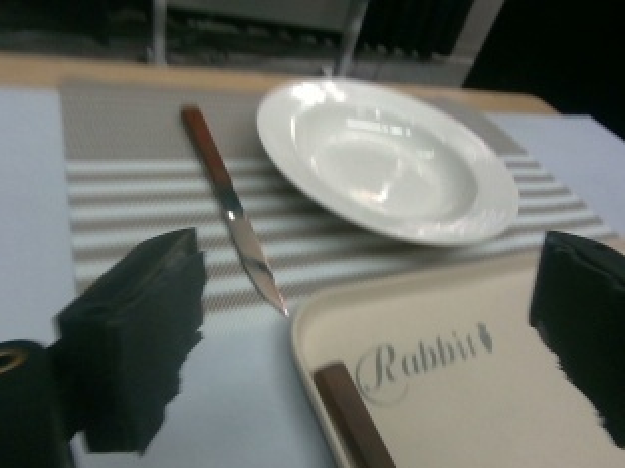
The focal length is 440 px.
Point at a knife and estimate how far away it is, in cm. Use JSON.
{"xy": [234, 211], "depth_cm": 28.8}
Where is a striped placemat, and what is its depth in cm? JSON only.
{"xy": [133, 181], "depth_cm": 28.8}
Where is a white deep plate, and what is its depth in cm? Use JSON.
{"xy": [384, 159], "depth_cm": 38.3}
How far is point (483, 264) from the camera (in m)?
0.305
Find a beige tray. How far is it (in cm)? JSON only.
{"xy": [463, 400], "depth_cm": 23.4}
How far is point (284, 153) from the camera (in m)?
0.305
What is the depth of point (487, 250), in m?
0.341
